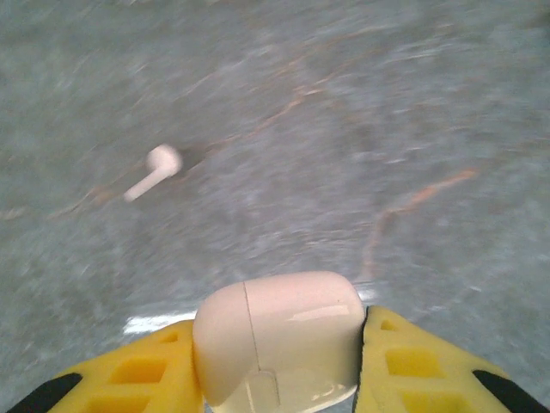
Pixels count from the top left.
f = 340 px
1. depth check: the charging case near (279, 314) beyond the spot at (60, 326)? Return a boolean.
false
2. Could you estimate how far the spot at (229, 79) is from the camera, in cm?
18.6 centimetres
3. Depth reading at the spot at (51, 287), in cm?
17.6 centimetres
